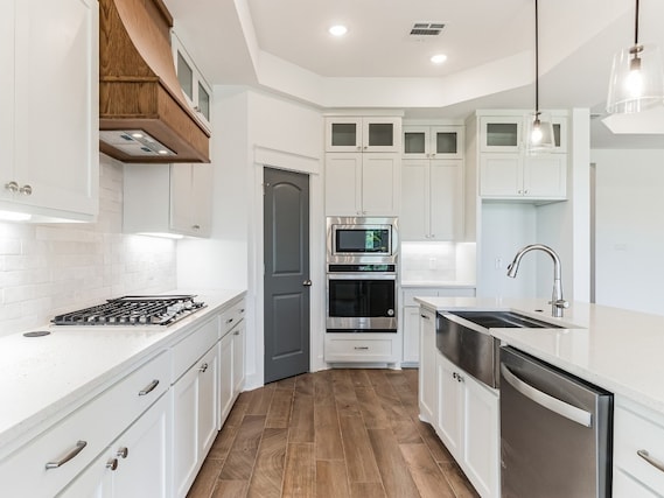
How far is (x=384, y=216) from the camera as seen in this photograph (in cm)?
415

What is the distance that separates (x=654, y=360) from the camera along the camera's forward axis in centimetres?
123

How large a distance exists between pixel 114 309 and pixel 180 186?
3.32 ft

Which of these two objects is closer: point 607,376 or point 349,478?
point 607,376

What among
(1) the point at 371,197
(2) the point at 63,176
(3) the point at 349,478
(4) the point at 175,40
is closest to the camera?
(2) the point at 63,176

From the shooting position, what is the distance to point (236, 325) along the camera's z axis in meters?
2.99

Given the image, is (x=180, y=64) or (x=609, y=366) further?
(x=180, y=64)

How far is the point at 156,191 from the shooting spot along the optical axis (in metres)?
2.45

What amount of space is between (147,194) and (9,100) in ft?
4.61

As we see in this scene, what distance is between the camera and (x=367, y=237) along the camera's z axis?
412cm

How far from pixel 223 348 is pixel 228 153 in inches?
71.1

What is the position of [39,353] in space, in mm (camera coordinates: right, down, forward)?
(-957, 343, 1216)

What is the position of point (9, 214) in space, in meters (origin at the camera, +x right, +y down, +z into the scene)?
(-1.09, -0.12, 1.25)

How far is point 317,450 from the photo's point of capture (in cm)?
244

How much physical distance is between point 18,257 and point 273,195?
7.76 feet

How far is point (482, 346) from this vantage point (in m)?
1.87

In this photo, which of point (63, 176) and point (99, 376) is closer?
point (99, 376)

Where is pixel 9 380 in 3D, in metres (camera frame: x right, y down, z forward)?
(-0.83, 0.34, 0.96)

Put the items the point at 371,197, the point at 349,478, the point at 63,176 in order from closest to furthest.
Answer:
the point at 63,176, the point at 349,478, the point at 371,197

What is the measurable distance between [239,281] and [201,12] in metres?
2.06

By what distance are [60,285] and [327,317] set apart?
8.72 ft

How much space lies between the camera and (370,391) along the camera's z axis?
11.6ft

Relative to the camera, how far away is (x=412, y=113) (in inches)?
170
